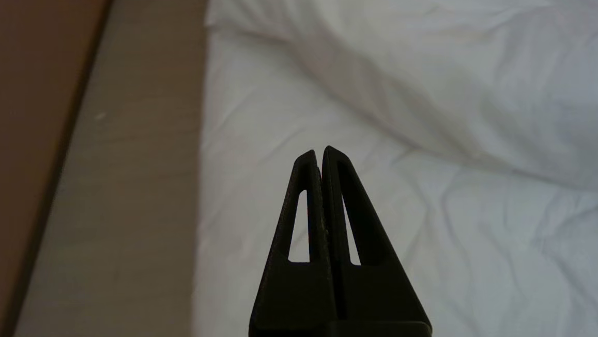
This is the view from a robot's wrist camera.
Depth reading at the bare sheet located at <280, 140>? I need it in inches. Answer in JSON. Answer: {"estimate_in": 18.4}
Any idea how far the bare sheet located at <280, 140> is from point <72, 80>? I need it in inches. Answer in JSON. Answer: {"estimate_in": 51.5}
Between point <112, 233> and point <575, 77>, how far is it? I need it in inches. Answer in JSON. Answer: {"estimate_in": 45.3}
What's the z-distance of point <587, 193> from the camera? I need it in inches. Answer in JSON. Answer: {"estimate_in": 15.5}
